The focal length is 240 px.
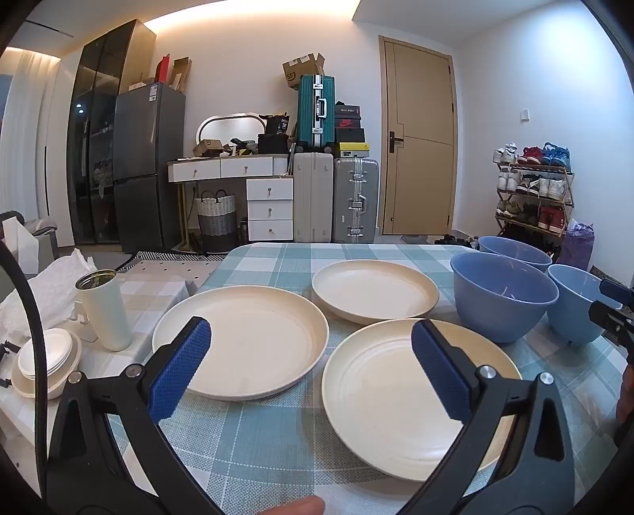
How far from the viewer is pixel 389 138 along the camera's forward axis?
2.623 metres

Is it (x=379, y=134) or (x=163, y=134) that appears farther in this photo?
(x=379, y=134)

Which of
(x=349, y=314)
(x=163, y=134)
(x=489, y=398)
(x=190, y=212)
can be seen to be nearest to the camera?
(x=489, y=398)

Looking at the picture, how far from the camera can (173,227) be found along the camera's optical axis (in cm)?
223.6

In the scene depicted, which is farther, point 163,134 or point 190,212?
point 190,212

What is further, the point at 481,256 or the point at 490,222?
the point at 490,222

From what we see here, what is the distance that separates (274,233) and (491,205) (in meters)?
2.389

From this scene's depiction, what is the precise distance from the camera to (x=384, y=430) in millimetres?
168

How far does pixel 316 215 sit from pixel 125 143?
204.2 cm

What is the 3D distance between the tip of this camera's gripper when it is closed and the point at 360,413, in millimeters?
145

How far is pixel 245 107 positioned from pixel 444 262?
8.276ft

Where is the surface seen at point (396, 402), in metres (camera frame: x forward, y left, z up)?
(0.202, -0.088, -0.157)

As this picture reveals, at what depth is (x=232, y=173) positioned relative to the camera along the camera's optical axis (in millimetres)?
2035

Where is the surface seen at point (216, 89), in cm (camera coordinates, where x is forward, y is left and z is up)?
(216.2, 107.1, 179.5)

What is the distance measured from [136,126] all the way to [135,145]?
0.651 feet

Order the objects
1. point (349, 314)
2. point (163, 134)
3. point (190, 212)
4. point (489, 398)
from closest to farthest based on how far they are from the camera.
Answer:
point (489, 398) → point (349, 314) → point (163, 134) → point (190, 212)

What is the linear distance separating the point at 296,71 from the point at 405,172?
1.751 m

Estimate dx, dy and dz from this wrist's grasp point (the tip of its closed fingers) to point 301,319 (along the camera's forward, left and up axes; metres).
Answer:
(0.214, 0.014, -0.068)

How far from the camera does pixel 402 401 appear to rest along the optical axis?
0.202 m

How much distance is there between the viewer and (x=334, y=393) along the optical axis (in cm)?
20.9

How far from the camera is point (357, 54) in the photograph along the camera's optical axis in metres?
2.205

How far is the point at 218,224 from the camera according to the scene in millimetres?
2180

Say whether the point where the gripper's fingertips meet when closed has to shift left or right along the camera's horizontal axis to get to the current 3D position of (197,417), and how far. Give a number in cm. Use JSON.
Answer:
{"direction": "left", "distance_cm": 11.3}

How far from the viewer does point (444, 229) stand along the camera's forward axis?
2994mm

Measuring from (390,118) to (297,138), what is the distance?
1304mm

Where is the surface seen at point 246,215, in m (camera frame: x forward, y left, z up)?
(2.460, 0.671, 0.346)

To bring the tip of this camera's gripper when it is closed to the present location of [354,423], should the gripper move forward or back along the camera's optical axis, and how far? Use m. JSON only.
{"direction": "forward", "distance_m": 0.048}
